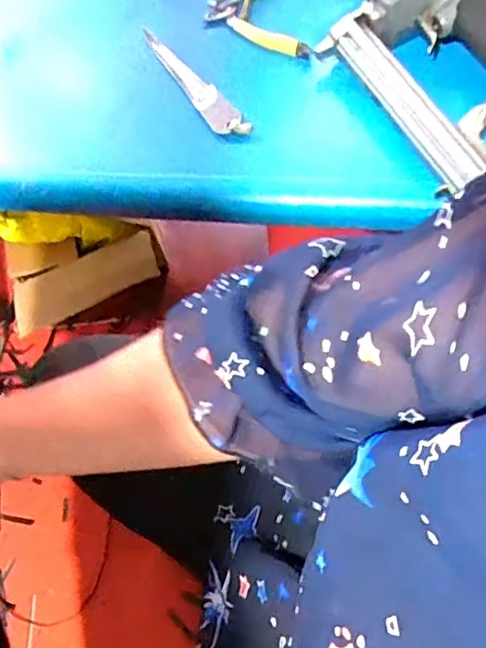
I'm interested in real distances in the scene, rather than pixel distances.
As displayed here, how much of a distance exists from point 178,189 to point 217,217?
4.5cm

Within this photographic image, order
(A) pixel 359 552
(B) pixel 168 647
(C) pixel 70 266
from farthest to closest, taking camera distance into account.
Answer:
(C) pixel 70 266
(B) pixel 168 647
(A) pixel 359 552

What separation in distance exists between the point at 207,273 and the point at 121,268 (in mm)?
212

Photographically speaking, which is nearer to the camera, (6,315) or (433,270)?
(433,270)

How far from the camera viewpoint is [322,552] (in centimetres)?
23.6

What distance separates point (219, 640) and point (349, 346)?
229 millimetres

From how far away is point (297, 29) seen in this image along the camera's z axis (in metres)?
0.656

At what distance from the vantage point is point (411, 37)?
23.41 inches

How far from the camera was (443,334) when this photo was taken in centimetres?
19.6

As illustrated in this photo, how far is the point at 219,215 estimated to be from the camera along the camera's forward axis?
57.2cm

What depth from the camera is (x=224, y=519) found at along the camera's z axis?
38.1 centimetres

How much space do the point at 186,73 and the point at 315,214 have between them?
0.703 feet

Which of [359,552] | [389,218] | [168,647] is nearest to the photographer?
[359,552]

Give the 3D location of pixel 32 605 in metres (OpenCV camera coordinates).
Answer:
(-0.343, 0.458, 0.884)

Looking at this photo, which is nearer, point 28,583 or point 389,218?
point 389,218

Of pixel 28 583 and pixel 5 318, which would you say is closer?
pixel 28 583

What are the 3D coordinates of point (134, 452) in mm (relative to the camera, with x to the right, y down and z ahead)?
(-73, 87, 379)

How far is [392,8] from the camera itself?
0.558 m

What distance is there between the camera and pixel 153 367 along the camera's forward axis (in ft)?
1.156

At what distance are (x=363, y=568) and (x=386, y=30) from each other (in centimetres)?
52.8

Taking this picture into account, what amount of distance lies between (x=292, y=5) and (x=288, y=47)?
0.237 ft

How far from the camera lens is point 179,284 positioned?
3.818 ft

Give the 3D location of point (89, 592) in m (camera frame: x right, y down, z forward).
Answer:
(-0.249, 0.434, 0.885)
